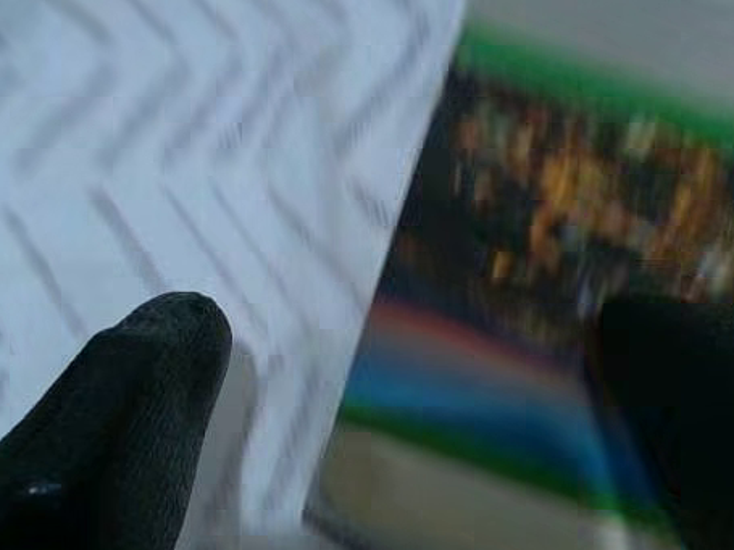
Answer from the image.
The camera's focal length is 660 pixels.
**Find the distance between the spot at pixel [597, 534] and the camera.**
From where the picture was taken, the spot at pixel [597, 534] is about 10.1 centimetres away.

**Calculate the distance from the cover at [549, 215] to the spot at pixel [475, 162].**
The distance from the cover at [549, 215] to the spot at pixel [475, 162] is 1.8 centimetres.

**which one closer to camera, the spot at pixel [733, 341] or the cover at [549, 215]?**
Of the spot at pixel [733, 341] and the cover at [549, 215], the shallower in depth is the spot at pixel [733, 341].

**Depth-wise, the spot at pixel [165, 371] or the spot at pixel [475, 162]: which comes first?**
The nearer to the camera, of the spot at pixel [165, 371] and the spot at pixel [475, 162], is the spot at pixel [165, 371].

**Tell me the distance between the spot at pixel [733, 341] and the spot at pixel [147, 52].**
Between the spot at pixel [733, 341] and the spot at pixel [147, 52], the distance is 12.7 centimetres.

**How far from the camera would you say the spot at pixel [147, 52] is?**
The camera is separated from the spot at pixel [147, 52] by 14.3 centimetres.

